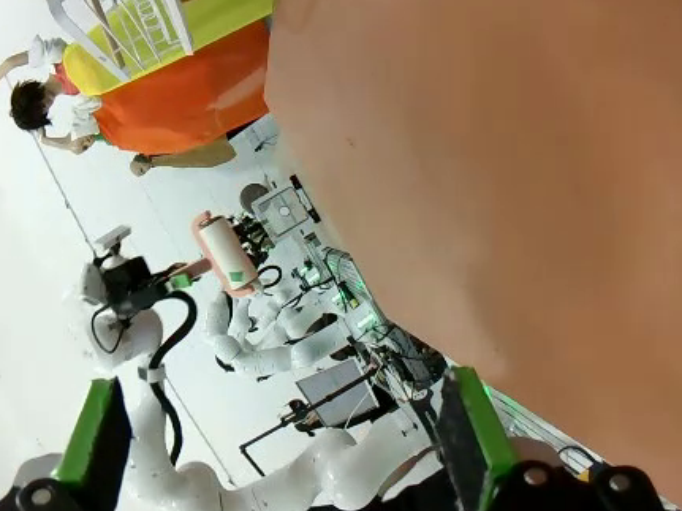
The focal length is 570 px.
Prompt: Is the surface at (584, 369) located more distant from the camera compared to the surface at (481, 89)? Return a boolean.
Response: true

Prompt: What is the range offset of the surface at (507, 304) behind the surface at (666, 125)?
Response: It's 33.0 cm farther away.

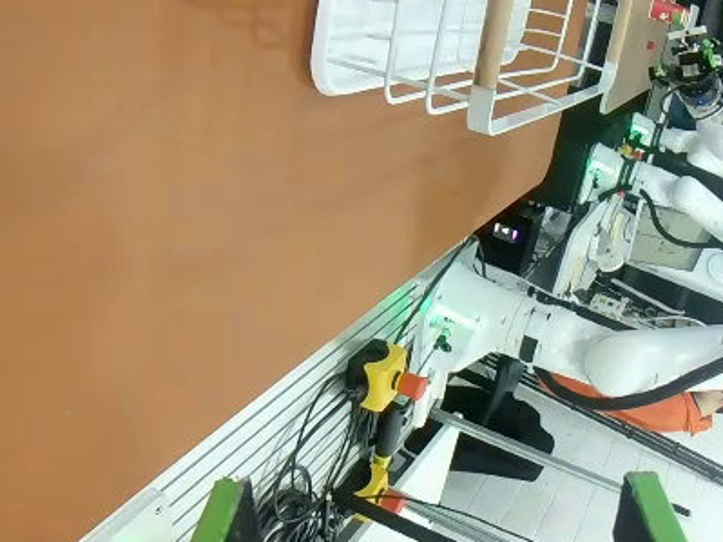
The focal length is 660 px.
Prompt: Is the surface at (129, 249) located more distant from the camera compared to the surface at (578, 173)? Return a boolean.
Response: false

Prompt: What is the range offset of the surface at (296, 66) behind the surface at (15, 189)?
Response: It's 15.7 cm farther away.

